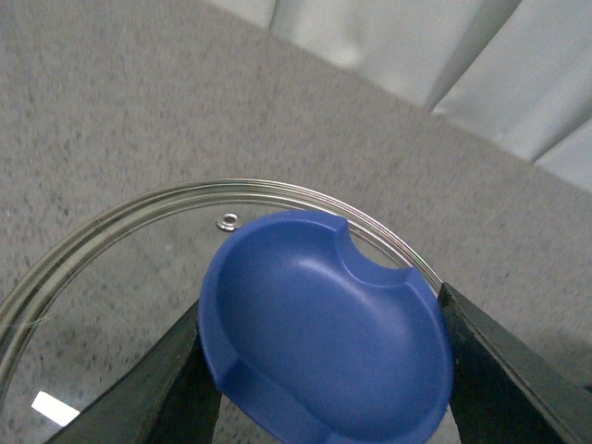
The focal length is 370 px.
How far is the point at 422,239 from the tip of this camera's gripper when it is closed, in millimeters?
182

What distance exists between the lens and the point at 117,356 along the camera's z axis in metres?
0.160

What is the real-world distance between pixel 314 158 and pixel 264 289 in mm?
206

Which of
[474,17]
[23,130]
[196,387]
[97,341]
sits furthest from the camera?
[474,17]

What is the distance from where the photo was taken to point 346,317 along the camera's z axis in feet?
0.298

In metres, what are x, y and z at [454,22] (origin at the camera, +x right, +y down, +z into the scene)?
(0.140, -0.181, 0.323)

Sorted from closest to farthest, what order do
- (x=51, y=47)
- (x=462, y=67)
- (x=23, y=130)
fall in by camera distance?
(x=23, y=130) < (x=51, y=47) < (x=462, y=67)

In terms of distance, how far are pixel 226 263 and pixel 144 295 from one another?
0.114 metres

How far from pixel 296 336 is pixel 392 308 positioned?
25 mm

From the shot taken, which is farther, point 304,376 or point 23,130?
point 23,130

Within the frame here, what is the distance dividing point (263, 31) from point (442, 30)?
6.93 inches

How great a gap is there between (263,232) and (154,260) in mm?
117

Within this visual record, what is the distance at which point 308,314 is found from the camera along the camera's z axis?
0.295 feet

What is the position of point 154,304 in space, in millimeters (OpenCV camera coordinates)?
(-69, 37, 178)

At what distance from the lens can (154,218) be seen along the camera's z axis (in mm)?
140

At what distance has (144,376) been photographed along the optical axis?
2.62 inches

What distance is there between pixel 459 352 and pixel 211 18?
15.31 inches

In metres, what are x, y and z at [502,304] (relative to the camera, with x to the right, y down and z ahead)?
(0.141, 0.052, 0.250)

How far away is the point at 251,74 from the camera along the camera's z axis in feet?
1.070

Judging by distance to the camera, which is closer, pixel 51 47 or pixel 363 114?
pixel 51 47

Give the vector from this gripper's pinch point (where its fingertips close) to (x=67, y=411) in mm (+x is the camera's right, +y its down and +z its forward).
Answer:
(-99, 53, 40)

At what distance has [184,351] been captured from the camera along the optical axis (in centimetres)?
7.2

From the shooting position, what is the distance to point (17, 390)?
5.52 inches

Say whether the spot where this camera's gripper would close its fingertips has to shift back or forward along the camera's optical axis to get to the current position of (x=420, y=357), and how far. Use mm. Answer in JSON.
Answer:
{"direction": "back", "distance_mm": 18}

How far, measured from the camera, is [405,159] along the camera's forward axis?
0.320 meters

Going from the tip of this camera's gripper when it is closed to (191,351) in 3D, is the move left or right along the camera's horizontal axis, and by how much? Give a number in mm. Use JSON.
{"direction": "left", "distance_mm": 31}

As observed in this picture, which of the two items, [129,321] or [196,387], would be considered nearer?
[196,387]
